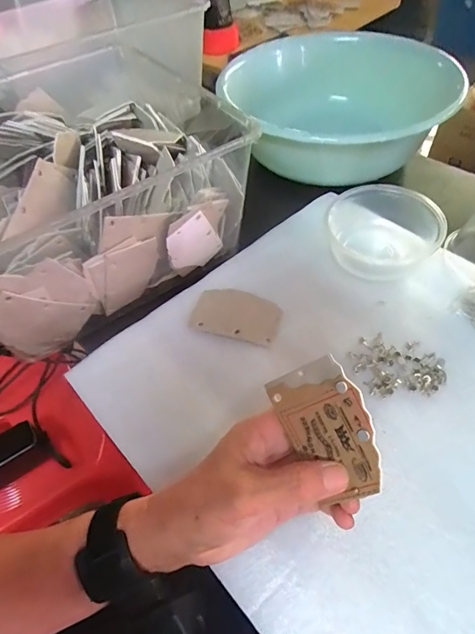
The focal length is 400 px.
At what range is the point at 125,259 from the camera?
36.3 centimetres

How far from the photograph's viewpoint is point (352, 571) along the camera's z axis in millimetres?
262

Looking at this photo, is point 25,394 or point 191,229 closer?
point 191,229

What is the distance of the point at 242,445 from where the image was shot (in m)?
0.255

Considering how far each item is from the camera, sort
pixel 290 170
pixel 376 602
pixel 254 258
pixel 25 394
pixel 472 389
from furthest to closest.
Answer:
pixel 25 394 > pixel 290 170 > pixel 254 258 > pixel 472 389 > pixel 376 602

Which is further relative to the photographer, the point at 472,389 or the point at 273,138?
the point at 273,138

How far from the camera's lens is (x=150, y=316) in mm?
401

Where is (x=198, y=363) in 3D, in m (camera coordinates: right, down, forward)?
(-0.035, 0.042, 0.364)

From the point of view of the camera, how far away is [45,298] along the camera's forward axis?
0.337 m

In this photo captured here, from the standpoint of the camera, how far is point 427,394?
331 mm

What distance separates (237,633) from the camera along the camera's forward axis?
36.9 centimetres

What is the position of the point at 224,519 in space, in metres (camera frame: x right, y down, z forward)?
(-0.007, 0.116, 0.230)

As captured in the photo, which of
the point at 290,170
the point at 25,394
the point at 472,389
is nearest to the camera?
the point at 472,389

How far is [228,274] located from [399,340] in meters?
0.180

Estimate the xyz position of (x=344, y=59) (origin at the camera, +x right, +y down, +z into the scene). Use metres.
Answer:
(0.153, -0.368, 0.577)

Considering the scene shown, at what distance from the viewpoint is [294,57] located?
22.64 inches

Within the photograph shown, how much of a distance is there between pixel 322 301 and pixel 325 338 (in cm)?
4.5

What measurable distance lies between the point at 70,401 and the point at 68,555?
0.469 m

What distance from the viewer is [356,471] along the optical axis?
240 millimetres

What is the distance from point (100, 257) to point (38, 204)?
87 millimetres

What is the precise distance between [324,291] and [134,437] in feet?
0.730

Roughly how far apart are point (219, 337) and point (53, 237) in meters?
0.171

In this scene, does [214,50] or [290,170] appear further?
[214,50]
